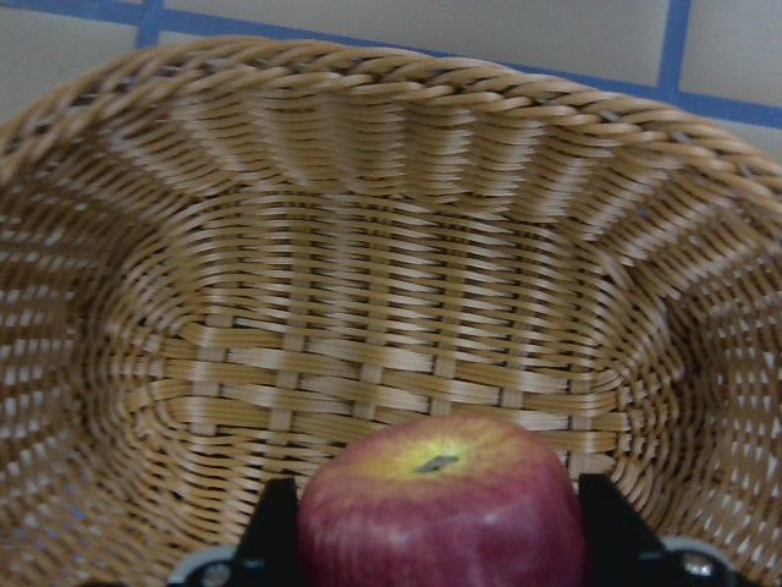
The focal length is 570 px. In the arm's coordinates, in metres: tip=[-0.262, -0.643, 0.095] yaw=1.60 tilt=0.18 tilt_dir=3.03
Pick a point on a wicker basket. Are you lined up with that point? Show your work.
Wicker basket: pixel (277, 251)
Going straight down, the gripper lands at: (435, 498)
Offset right in the picture ≈ -0.059 m
Offset up in the picture ≈ 0.082 m
Picture right, in the arm's axes = (cos(yaw), sin(yaw)) = (cos(1.60), sin(1.60)) = (-0.029, 1.000)
Picture up, in the arm's axes = (-sin(yaw), cos(yaw)) = (-1.000, -0.029)
Move = offset right × picture right + offset up × picture up = -0.059 × (-0.029, 1.000) + 0.082 × (-1.000, -0.029) = (-0.080, -0.061) m
Goal = tip + move = (-0.262, -0.643) + (-0.080, -0.061) = (-0.342, -0.704) m
Distance to move = √((-0.080)² + (-0.061)²) = 0.101 m
Lined up (within 0.02 m)? 0.101 ≥ 0.02, so no
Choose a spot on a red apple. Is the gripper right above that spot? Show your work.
Red apple: pixel (449, 500)
Going straight down, the gripper lands at: (435, 498)
Offset right in the picture ≈ 0.000 m
Offset up in the picture ≈ 0.008 m
Picture right, in the arm's axes = (cos(yaw), sin(yaw)) = (cos(1.60), sin(1.60)) = (-0.029, 1.000)
Picture up, in the arm's axes = (-sin(yaw), cos(yaw)) = (-1.000, -0.029)
Move = offset right × picture right + offset up × picture up = 0.000 × (-0.029, 1.000) + 0.008 × (-1.000, -0.029) = (-0.008, 0.000) m
Goal = tip + move = (-0.262, -0.643) + (-0.008, 0.000) = (-0.270, -0.643) m
Distance to move = √((-0.008)² + 0.000²) = 0.008 m
Lined up (within 0.02 m)? 0.008 < 0.02, so yes
